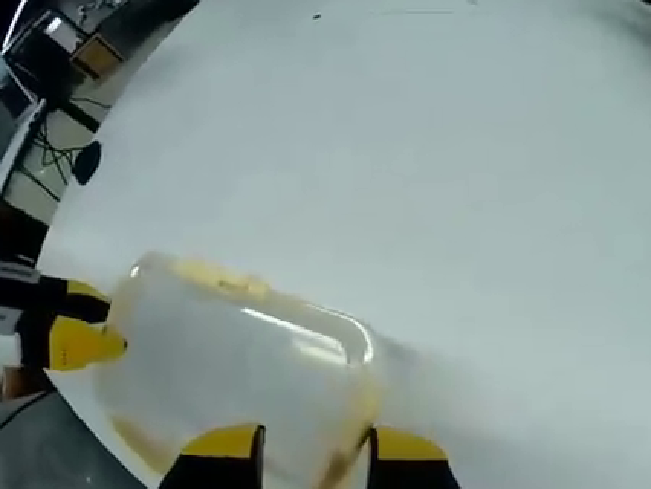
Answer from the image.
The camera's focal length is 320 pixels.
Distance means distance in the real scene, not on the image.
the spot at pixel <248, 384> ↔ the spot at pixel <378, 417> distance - 0.08 m
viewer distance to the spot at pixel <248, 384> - 0.19 m
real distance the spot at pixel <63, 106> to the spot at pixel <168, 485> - 0.95 m
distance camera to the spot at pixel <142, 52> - 2.36 m
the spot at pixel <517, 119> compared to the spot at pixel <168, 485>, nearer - the spot at pixel <168, 485>
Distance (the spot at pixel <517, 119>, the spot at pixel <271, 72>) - 0.27 m
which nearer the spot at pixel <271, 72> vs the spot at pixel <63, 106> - the spot at pixel <271, 72>
